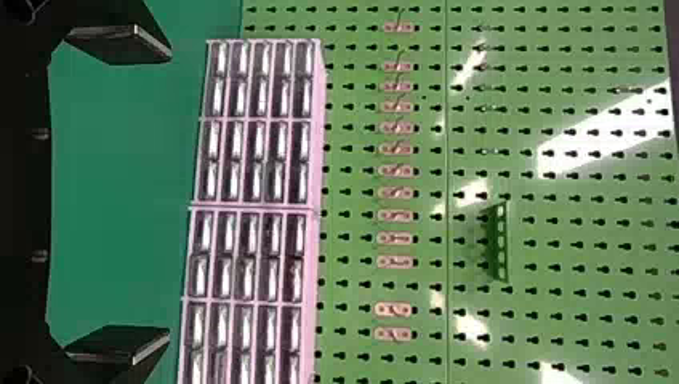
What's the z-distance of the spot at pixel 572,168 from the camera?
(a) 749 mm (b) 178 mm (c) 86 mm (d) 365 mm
(a) 749 mm
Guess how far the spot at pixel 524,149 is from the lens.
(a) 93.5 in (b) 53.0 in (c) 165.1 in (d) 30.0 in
(d) 30.0 in
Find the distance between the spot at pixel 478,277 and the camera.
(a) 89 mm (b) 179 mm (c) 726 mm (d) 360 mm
(c) 726 mm
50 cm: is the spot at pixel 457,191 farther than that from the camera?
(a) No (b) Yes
(b) Yes
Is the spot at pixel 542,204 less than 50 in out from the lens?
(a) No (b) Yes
(b) Yes
